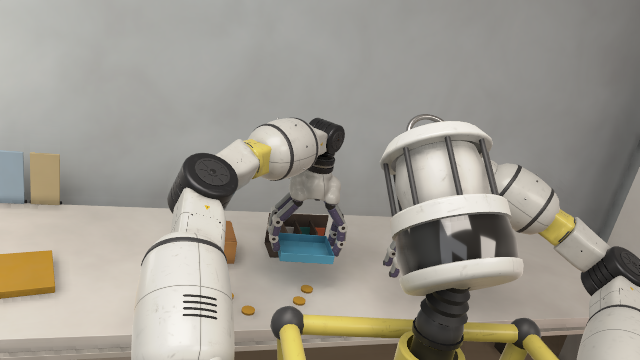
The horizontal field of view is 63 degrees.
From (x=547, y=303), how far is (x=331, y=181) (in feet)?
3.047

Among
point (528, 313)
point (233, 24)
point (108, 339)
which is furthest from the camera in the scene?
point (233, 24)

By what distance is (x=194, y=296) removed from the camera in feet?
2.652

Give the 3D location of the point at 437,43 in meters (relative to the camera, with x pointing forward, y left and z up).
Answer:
(2.166, -0.488, 0.567)

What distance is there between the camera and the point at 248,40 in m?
1.947

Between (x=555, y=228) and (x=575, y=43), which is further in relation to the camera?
(x=575, y=43)

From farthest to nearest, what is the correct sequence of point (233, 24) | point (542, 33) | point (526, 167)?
point (526, 167), point (542, 33), point (233, 24)

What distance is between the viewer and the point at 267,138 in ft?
4.014

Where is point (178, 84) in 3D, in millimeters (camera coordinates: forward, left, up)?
(1940, 526, 355)

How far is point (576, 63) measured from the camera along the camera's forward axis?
2.400m

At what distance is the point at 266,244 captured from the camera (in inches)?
72.06

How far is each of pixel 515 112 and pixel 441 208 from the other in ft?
6.259

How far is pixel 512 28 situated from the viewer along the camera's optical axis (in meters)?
2.236

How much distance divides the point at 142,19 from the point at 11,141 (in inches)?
25.20

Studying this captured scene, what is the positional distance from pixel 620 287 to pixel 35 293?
143.5 centimetres

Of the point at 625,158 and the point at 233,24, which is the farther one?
the point at 625,158

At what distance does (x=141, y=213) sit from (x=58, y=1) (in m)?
0.762

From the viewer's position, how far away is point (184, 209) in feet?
3.180

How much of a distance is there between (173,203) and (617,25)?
7.382ft

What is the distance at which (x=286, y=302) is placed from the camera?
1.540 meters

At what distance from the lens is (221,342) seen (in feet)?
2.590

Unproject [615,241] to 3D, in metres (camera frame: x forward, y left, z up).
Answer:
(2.494, -1.413, -0.294)

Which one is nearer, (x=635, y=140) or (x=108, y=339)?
(x=108, y=339)
